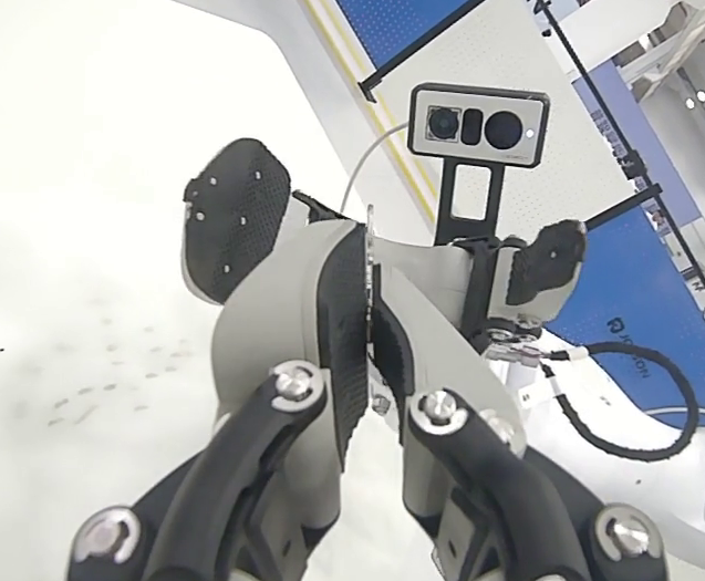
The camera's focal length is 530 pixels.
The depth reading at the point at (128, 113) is 41.7 centimetres.
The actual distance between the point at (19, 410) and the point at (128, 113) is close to 24.9 centimetres.
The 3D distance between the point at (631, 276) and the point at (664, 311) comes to 24.9 centimetres.
